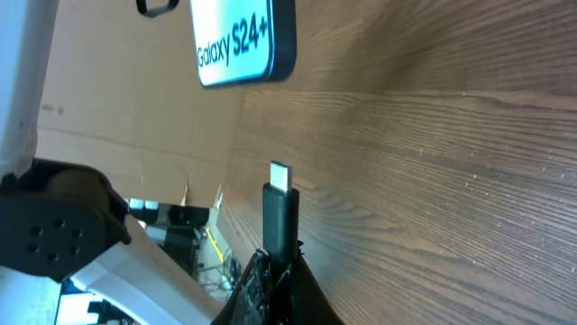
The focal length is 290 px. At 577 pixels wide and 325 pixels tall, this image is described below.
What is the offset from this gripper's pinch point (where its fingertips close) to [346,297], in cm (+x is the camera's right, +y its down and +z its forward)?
(8.4, 15.4, 30.9)

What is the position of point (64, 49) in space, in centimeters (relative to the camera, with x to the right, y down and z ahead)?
(-52.0, -26.3, 68.0)

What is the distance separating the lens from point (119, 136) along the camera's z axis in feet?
2.50

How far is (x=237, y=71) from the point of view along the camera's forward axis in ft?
0.30

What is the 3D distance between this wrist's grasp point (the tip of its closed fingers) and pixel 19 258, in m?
0.22

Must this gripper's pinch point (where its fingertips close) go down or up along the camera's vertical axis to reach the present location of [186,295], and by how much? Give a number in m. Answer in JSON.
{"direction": "down", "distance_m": 0.102}

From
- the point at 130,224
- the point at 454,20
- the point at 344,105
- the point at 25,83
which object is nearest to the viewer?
the point at 25,83

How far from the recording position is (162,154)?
2.696 ft

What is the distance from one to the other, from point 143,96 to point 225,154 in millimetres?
281

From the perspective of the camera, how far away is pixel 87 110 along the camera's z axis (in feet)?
2.37

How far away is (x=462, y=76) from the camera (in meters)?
0.31

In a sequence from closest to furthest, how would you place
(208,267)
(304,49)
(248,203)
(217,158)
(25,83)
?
1. (25,83)
2. (304,49)
3. (248,203)
4. (217,158)
5. (208,267)

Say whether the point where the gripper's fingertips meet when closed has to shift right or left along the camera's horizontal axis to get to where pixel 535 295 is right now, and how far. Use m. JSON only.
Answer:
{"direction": "right", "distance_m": 0.200}

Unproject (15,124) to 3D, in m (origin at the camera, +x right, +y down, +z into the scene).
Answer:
(-0.185, -0.025, 0.199)

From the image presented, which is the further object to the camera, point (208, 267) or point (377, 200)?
point (208, 267)

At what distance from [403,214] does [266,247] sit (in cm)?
30.1

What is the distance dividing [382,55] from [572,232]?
30.0 centimetres

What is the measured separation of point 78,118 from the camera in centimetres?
71.8

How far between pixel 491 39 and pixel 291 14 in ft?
1.03

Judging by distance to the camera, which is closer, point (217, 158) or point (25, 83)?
point (25, 83)

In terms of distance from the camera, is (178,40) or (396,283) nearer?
(396,283)

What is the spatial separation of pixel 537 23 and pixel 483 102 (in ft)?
0.25

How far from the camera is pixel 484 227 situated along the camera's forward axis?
10.67 inches

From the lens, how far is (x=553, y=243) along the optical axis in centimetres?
22.8

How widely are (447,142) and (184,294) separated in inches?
12.60

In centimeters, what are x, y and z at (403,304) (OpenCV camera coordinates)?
(13.3, 16.2, 32.8)

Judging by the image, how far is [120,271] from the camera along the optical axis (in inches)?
10.01
